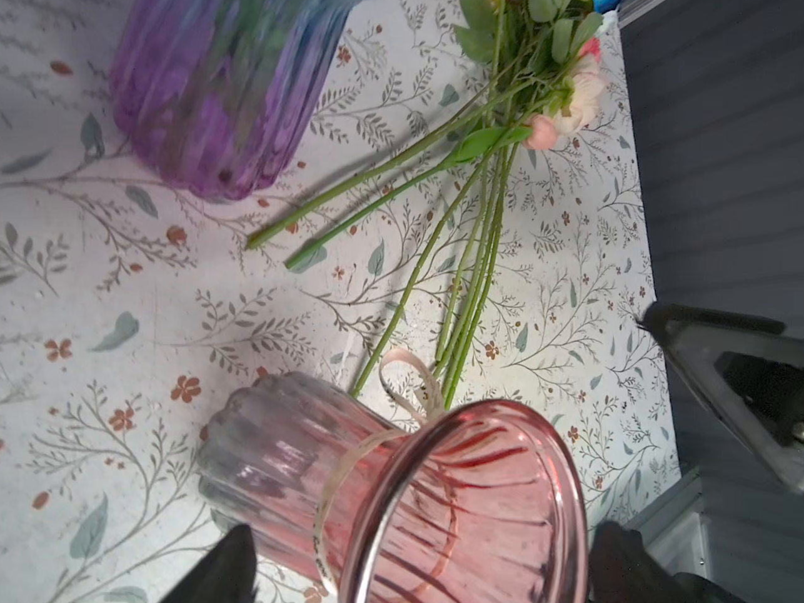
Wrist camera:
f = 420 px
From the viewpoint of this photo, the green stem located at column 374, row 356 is 34.9 centimeters away.
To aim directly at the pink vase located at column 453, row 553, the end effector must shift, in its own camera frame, down.
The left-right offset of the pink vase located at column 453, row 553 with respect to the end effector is 1.4 centimeters to the right.
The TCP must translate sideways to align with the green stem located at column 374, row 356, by 3.7 centimeters to the left.
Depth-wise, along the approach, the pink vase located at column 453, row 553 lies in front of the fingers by 5.2 centimeters.
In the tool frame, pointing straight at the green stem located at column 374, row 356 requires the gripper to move down.
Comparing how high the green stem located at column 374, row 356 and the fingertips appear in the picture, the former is higher.
